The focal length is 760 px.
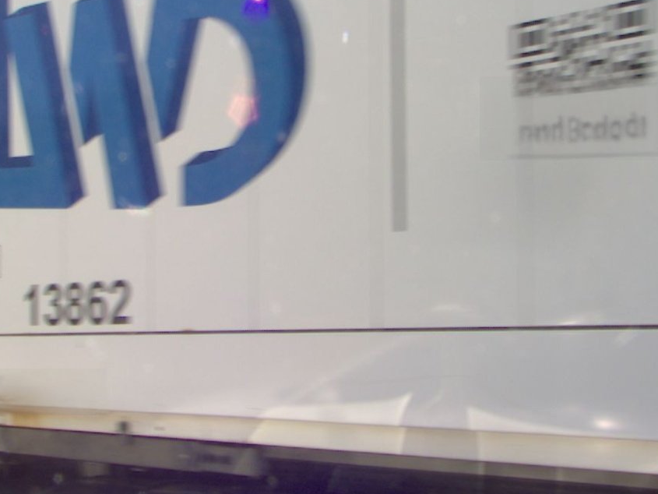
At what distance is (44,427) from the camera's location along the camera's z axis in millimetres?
2697

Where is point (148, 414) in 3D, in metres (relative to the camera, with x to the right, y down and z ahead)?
(-0.61, 0.54, 2.51)

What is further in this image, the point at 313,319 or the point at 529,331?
the point at 313,319

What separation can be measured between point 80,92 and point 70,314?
780 mm

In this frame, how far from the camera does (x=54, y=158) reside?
9.17 ft

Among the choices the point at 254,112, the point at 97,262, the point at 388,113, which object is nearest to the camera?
the point at 388,113

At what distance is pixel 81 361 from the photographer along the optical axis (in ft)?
8.74

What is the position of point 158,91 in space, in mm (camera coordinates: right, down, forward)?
(-585, -507, 2611)

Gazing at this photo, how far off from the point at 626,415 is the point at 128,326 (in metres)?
1.54

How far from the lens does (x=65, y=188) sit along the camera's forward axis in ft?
9.05

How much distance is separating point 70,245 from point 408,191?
126cm

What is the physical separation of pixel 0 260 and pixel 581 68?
206 cm

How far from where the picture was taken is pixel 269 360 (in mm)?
2361

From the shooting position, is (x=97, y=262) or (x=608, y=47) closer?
(x=608, y=47)

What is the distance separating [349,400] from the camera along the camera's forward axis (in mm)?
2245

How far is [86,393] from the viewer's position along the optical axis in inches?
104

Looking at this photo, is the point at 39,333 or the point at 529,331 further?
the point at 39,333

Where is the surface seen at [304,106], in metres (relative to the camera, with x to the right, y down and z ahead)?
(-0.08, -0.40, 2.38)

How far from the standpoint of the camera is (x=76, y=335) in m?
2.64

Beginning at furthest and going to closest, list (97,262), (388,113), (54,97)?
1. (54,97)
2. (97,262)
3. (388,113)

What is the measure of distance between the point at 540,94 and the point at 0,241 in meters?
2.00

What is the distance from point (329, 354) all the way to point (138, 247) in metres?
0.79

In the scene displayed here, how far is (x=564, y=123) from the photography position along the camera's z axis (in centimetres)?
204
